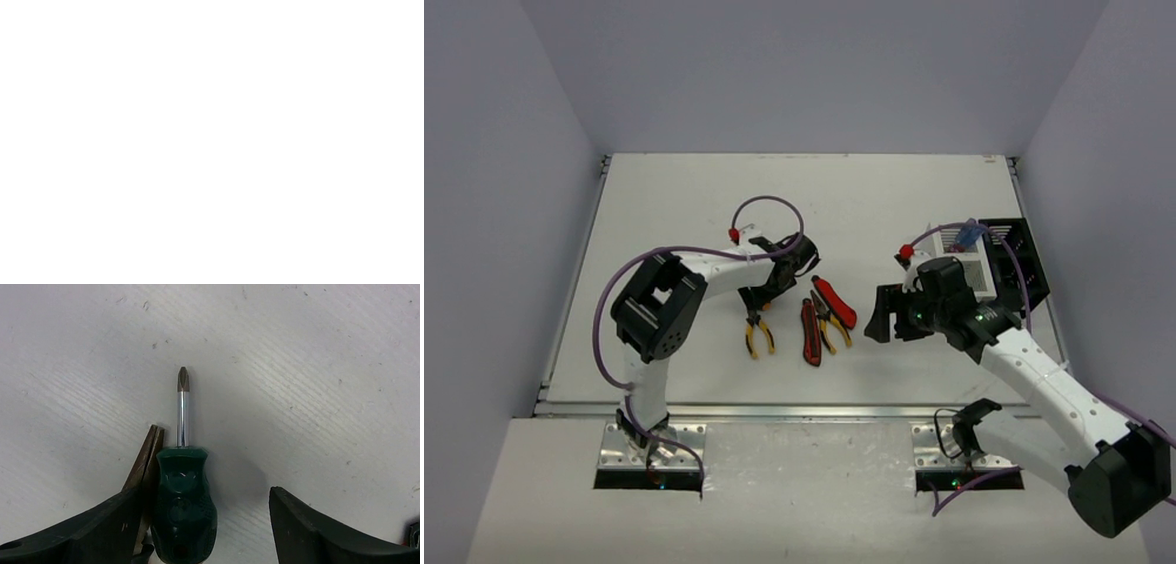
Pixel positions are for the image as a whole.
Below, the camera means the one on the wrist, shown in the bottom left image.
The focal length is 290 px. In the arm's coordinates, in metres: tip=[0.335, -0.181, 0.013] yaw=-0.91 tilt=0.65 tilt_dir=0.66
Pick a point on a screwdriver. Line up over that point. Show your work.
Screwdriver: pixel (183, 510)
Going straight down, the gripper lands at: (204, 493)
Gap right in the picture ~ -0.009 m
Gap up in the picture ~ -0.002 m
Picture right, in the arm's axes = (cos(yaw), sin(yaw)) = (cos(-0.91), sin(-0.91)) = (0.614, -0.790)
Picture up, in the arm's axes = (-sin(yaw), cos(yaw)) = (0.790, 0.614)
Move = gap right * picture right + gap up * picture up = -0.009 * (0.614, -0.790) + (-0.002) * (0.790, 0.614) = (-0.007, 0.006) m
Goal = tip + move = (0.335, -0.181) + (-0.007, 0.006) = (0.328, -0.175) m
Length of the move = sqrt((-0.007)**2 + 0.006**2) = 0.009 m
Lined up to begin with (within 0.02 m)? 0.009 < 0.02, so yes
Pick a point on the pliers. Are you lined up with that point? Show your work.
Pliers: pixel (144, 461)
Going straight down, the gripper lands at: (204, 493)
Gap right in the picture ~ -0.031 m
Gap up in the picture ~ 0.016 m
Picture right, in the arm's axes = (cos(yaw), sin(yaw)) = (cos(-0.91), sin(-0.91)) = (0.614, -0.790)
Picture up, in the arm's axes = (-sin(yaw), cos(yaw)) = (0.790, 0.614)
Move = gap right * picture right + gap up * picture up = -0.031 * (0.614, -0.790) + 0.016 * (0.790, 0.614) = (-0.006, 0.034) m
Goal = tip + move = (0.335, -0.181) + (-0.006, 0.034) = (0.329, -0.147) m
Length of the move = sqrt((-0.006)**2 + 0.034**2) = 0.035 m
Lined up (within 0.02 m)? 0.035 >= 0.02, so no
